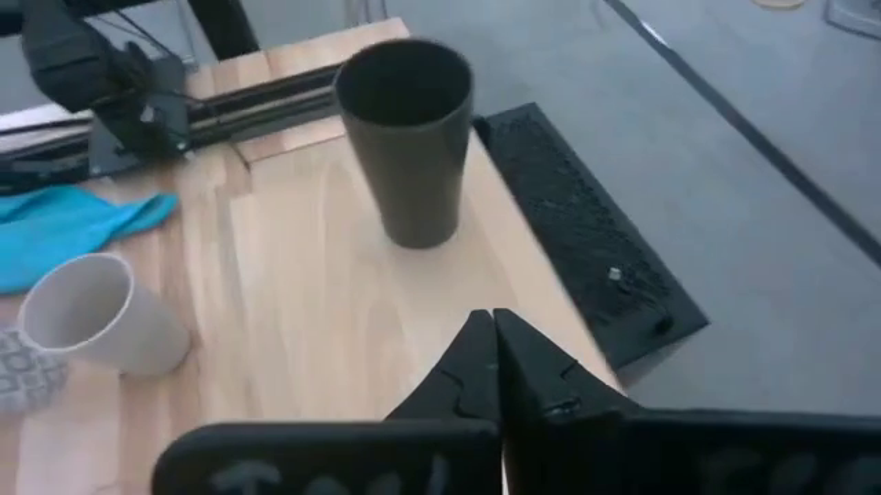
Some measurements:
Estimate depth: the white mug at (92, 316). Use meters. 0.406 m
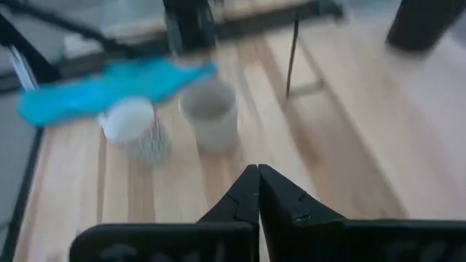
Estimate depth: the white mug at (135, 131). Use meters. 0.369 m
